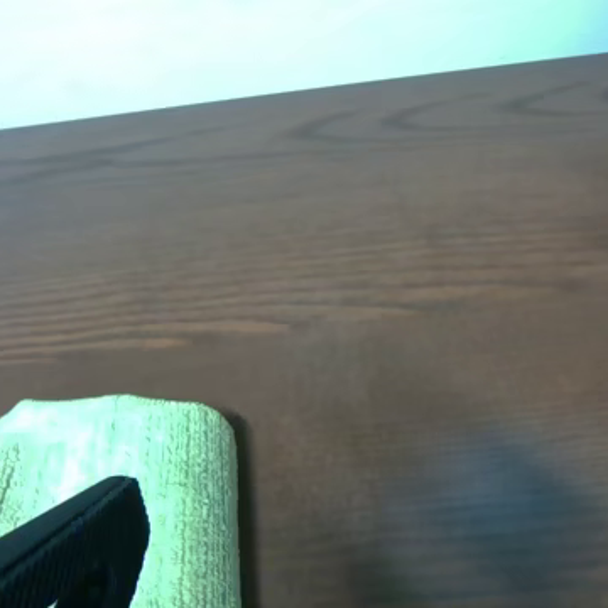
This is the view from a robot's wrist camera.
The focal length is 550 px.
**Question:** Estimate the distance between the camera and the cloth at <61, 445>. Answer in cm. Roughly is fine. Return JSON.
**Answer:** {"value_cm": 23}

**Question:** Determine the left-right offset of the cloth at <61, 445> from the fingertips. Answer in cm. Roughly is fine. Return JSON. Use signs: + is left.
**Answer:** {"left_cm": 14}

